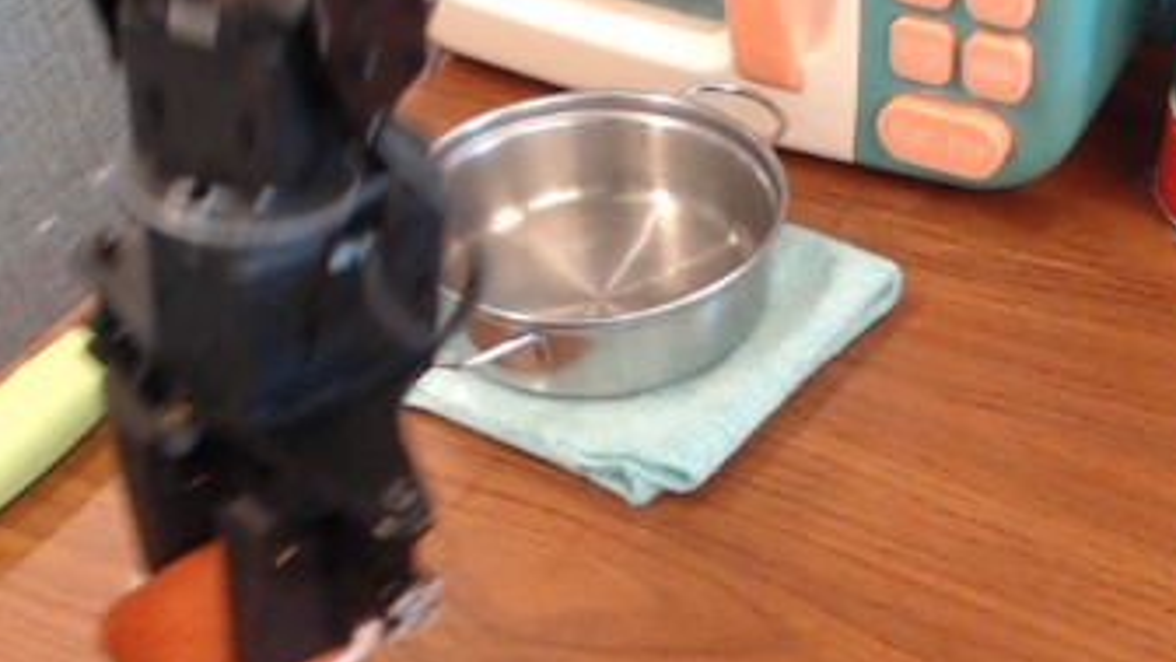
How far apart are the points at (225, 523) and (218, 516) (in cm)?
0.3
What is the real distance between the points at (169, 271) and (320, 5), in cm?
6.8
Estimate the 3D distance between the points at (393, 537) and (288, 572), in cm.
3.0
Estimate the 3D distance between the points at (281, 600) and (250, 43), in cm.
10.6
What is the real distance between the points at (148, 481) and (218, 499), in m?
0.02
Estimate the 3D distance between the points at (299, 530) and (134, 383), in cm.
5.4
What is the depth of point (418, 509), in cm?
37.6
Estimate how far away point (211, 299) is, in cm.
36.8
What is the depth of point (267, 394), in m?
0.38
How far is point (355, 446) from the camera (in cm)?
38.6
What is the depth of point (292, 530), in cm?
38.8
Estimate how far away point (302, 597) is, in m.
0.40
